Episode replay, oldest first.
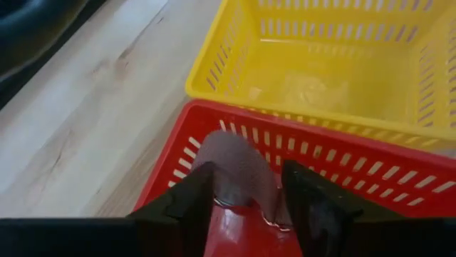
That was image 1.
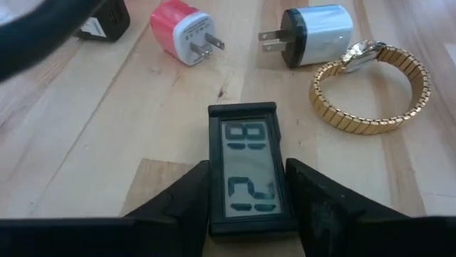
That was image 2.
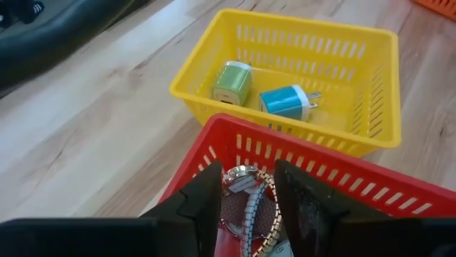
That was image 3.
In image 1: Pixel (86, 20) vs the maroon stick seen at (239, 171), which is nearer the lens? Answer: maroon stick seen at (239, 171)
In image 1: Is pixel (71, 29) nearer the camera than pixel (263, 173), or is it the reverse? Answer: pixel (263, 173)
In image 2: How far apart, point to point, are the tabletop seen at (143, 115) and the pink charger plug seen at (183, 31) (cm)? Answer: 5.6
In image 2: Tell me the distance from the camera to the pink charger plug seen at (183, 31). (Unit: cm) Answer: 13.7
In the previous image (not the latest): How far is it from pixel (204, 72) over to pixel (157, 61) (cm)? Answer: 3.8
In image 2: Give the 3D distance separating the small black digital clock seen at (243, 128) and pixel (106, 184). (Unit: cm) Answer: 7.4
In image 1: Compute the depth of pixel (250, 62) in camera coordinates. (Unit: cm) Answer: 20.6
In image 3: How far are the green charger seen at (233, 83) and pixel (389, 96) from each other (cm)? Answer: 11.6
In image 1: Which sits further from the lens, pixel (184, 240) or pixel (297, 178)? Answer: pixel (297, 178)
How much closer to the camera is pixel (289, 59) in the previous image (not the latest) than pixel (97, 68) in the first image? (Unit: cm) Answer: 10.6
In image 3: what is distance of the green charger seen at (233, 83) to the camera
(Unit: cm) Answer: 20.2
